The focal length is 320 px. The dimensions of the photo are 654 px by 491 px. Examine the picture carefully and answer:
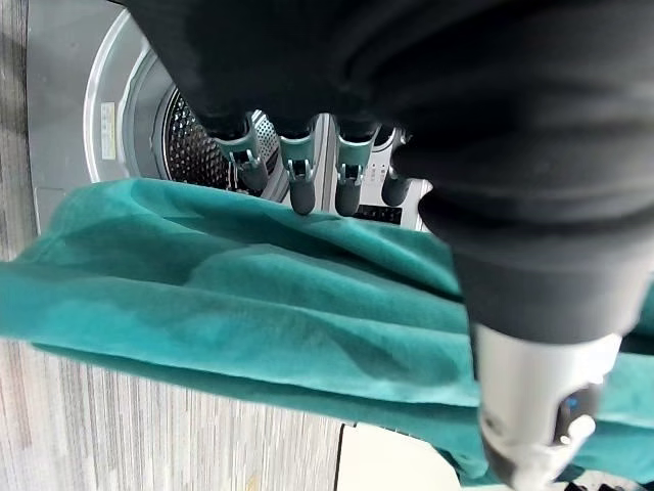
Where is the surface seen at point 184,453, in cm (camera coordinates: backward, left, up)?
(-118.3, 55.0, -69.6)

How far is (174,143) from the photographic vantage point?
0.57 metres

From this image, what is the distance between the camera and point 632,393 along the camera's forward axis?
0.391 ft

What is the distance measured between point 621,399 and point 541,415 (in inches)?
2.48

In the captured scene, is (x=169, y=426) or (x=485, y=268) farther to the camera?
(x=169, y=426)

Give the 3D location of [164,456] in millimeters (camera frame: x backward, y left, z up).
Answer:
(-1086, 574, -649)

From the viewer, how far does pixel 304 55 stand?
0.253 ft

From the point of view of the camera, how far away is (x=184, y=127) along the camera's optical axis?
1.857 feet

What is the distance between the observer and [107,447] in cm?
87.7

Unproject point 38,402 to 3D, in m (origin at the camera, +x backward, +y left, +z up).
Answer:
(-0.696, 0.645, -0.301)

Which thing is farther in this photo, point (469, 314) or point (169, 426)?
point (169, 426)

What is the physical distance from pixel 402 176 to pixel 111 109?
0.65m

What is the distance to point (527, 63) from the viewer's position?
46mm

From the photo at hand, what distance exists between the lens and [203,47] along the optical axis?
0.08 metres

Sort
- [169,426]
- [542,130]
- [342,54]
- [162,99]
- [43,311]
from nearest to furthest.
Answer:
[542,130], [342,54], [43,311], [162,99], [169,426]

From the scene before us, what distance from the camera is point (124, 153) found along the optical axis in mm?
559

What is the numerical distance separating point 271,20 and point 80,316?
0.369ft

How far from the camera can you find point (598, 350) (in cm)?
7.2

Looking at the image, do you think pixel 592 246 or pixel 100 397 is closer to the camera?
pixel 592 246

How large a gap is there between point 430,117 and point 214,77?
0.06m

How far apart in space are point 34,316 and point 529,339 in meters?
0.15

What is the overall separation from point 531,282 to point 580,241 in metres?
0.01

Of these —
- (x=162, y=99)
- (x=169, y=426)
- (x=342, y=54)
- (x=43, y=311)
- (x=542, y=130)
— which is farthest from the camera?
(x=169, y=426)
